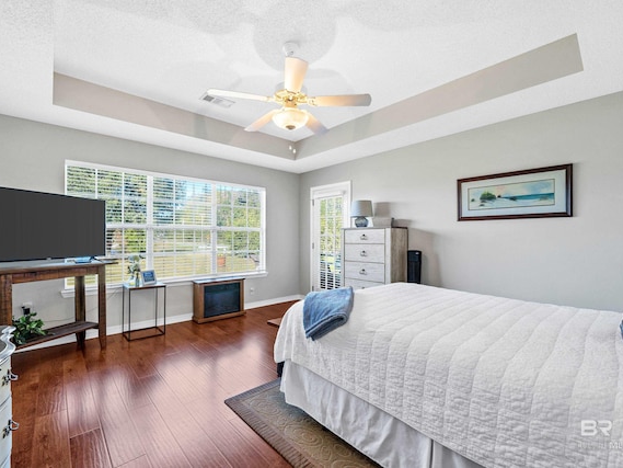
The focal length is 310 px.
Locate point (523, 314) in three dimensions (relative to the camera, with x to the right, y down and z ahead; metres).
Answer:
(1.37, 0.52, 2.05)

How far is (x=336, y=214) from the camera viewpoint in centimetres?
521

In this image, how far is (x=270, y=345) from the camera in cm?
345

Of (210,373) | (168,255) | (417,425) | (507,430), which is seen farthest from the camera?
(168,255)

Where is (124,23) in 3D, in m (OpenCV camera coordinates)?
(-1.33, -1.49, 2.17)

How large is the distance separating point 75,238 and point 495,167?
455cm

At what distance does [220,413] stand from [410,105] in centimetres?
341

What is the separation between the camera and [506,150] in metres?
3.35

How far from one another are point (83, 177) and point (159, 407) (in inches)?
111

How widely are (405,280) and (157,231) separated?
3.36m

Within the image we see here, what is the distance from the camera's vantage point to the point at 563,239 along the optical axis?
9.88ft

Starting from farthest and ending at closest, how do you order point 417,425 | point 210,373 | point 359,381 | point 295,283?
1. point 295,283
2. point 210,373
3. point 359,381
4. point 417,425

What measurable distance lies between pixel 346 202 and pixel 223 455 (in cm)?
389

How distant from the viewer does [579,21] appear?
1.90 m

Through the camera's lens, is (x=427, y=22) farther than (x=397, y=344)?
Yes

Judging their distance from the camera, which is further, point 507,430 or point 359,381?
point 359,381

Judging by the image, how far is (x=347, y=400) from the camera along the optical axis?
1.80 metres

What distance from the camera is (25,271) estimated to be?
267cm

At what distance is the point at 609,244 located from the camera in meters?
2.78

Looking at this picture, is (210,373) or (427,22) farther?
(210,373)

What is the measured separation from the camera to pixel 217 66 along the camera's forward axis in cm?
273

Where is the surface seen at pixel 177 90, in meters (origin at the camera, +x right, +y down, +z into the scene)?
(-1.39, -1.49, 3.19)

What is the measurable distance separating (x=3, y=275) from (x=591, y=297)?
16.8ft
